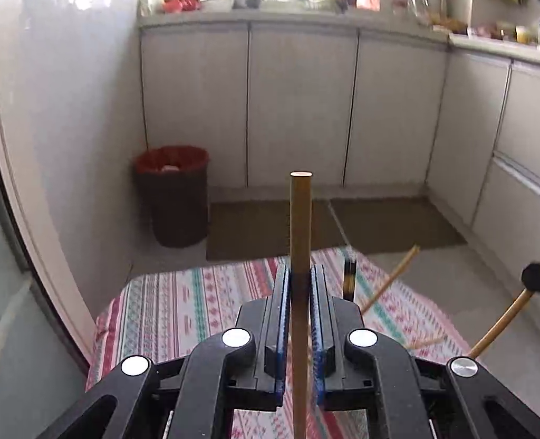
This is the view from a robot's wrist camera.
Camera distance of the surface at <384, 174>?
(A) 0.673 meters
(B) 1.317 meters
(B) 1.317 meters
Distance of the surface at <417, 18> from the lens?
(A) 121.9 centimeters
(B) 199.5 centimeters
(A) 121.9 centimeters
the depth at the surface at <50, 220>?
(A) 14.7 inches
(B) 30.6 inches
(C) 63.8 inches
(A) 14.7 inches
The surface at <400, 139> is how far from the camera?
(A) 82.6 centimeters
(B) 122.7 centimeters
(B) 122.7 centimeters
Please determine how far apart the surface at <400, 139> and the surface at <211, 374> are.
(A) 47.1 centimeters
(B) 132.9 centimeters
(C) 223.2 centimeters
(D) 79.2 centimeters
(B) 132.9 centimeters
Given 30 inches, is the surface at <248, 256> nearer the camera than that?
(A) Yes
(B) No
(B) No
